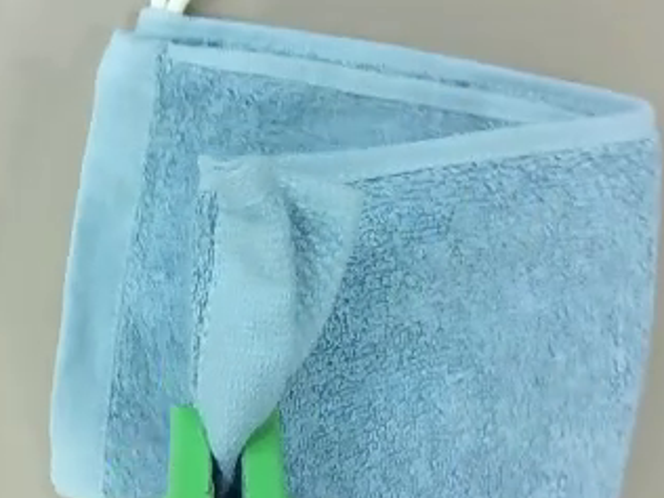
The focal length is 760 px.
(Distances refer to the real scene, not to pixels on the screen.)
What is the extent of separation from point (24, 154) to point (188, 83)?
6.6cm

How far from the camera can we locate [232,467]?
5.15 inches

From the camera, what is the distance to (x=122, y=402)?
235 millimetres

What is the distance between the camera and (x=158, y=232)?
0.237 m

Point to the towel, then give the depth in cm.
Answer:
(440, 309), 21.0 cm

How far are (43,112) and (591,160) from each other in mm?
178

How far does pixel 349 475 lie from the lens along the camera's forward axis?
0.217m

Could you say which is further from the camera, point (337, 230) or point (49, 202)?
point (49, 202)

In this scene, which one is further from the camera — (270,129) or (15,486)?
(15,486)

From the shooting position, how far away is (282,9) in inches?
9.00

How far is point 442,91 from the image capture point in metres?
0.224

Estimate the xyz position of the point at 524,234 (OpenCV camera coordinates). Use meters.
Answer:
(0.054, -0.004, 0.209)

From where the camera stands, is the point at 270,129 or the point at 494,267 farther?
the point at 270,129

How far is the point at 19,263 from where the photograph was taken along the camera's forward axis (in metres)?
0.252

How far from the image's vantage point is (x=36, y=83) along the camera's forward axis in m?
0.241

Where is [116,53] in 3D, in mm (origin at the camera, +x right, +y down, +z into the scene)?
(-67, -62, 227)

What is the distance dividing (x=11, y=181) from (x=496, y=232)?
16.2 centimetres

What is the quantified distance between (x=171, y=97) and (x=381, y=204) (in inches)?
2.94
